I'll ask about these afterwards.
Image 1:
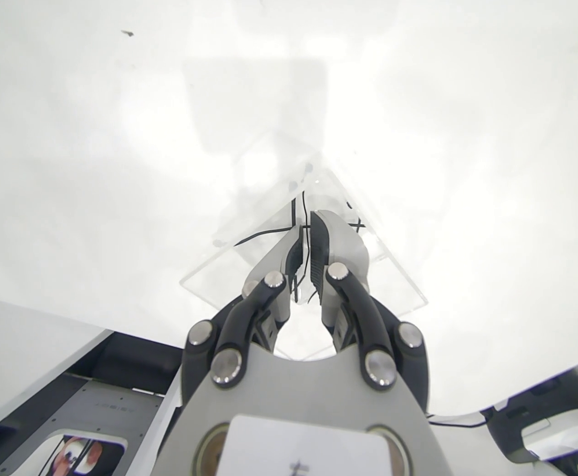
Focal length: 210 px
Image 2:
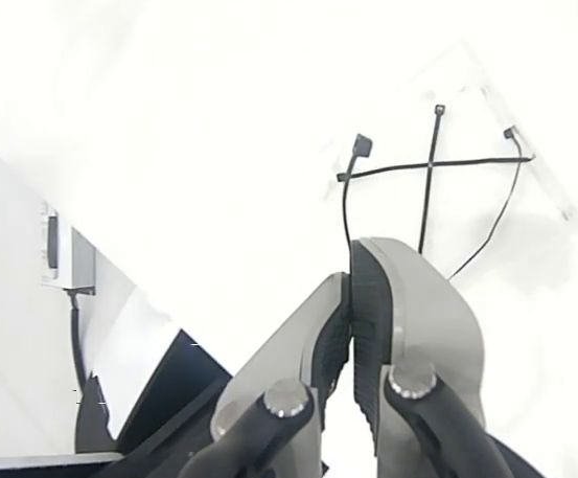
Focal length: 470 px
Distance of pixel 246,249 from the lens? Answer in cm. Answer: 30 cm
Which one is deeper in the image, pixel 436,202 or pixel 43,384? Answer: Pixel 43,384
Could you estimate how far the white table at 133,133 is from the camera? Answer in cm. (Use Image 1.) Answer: 11 cm
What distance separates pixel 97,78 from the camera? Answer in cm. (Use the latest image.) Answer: 36 cm
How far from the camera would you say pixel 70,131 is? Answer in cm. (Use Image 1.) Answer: 11 cm
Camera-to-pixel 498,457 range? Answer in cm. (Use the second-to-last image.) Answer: 219 cm
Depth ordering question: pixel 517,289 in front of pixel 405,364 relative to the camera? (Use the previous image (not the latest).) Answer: No
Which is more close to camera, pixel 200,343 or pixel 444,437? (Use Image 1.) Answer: Pixel 200,343
